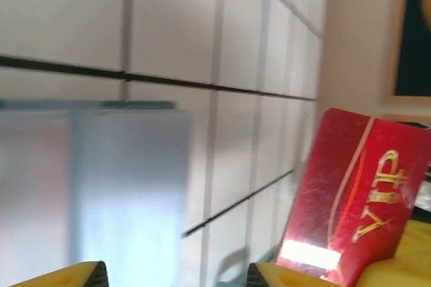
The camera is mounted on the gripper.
The gap between the jaw tips and the red credit card @ (357, 192) is about 5.7 cm.
